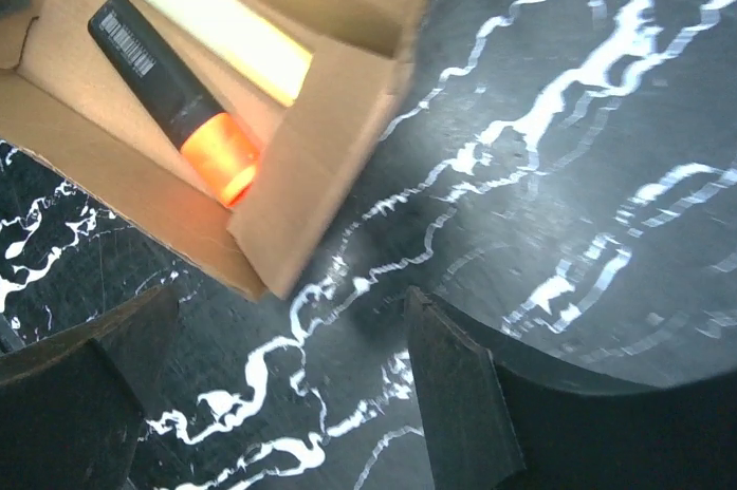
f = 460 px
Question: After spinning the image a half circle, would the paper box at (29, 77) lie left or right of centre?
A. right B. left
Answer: A

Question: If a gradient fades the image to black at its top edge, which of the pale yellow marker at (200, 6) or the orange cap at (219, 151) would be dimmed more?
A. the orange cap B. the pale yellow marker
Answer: B

